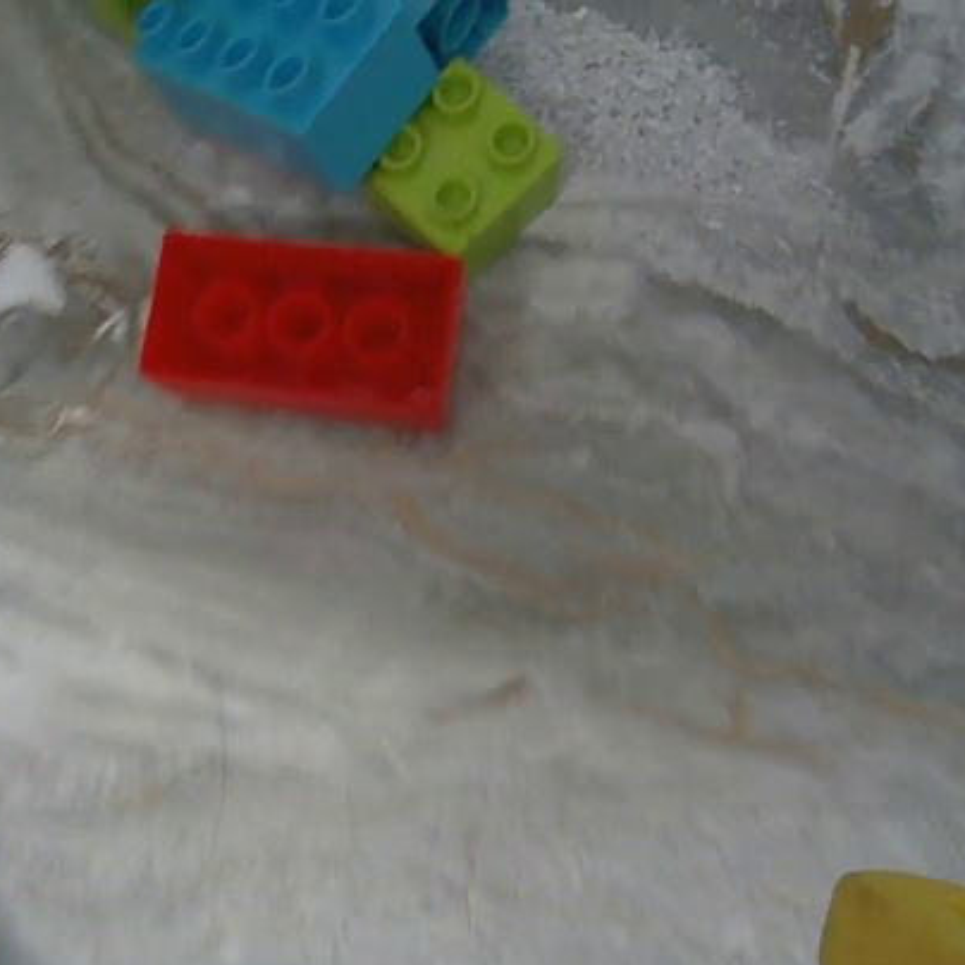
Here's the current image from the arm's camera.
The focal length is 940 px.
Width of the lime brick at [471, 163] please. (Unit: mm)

33 mm

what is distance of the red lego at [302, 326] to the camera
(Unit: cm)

19.4 cm

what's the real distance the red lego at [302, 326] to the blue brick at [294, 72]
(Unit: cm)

4.8 cm

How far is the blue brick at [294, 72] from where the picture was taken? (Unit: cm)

18.0 cm

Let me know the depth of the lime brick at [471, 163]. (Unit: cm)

19.0 cm

